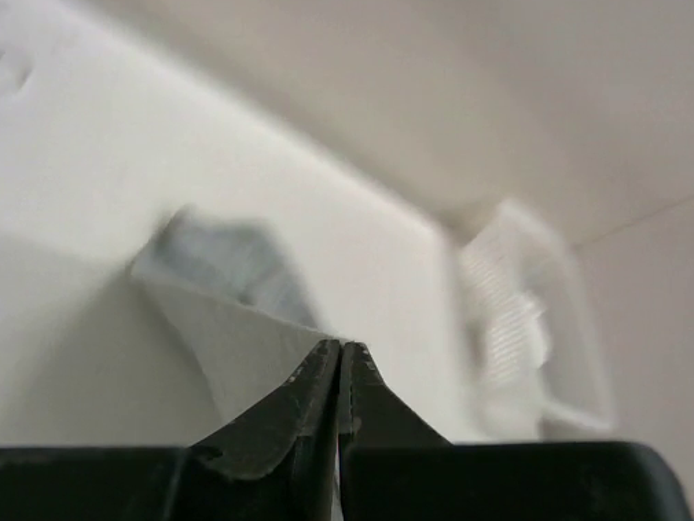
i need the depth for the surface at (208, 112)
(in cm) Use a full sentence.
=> From the viewpoint of this photo, the surface at (208, 112) is 66.8 cm away.
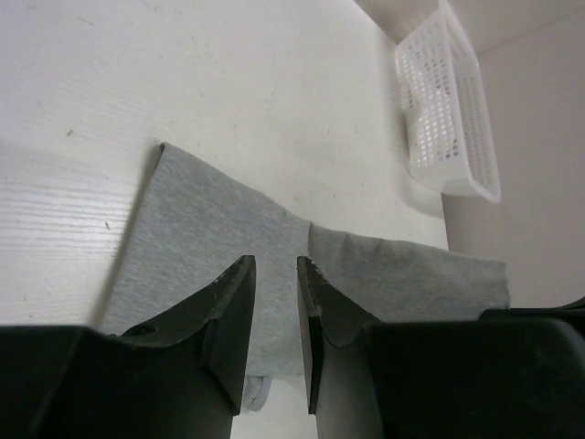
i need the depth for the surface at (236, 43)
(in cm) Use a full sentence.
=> From the viewpoint of this photo, the surface at (236, 43) is 36.3 cm away.
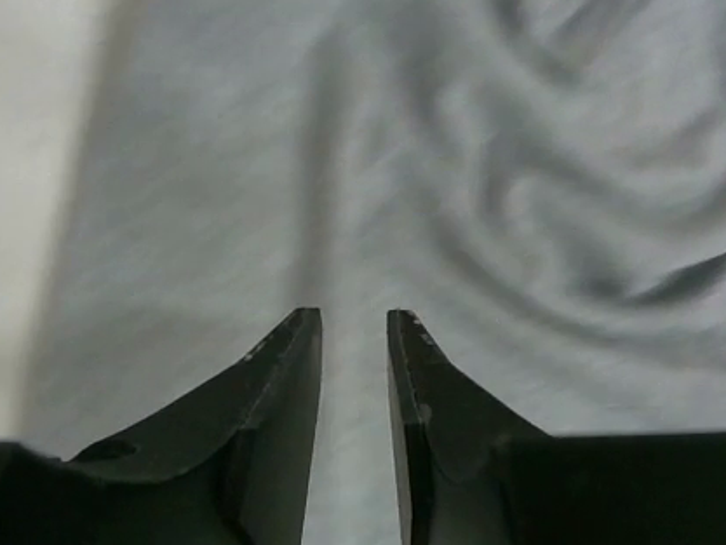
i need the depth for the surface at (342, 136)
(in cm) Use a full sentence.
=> From the viewpoint of this photo, the surface at (342, 136) is 20.3 cm away.
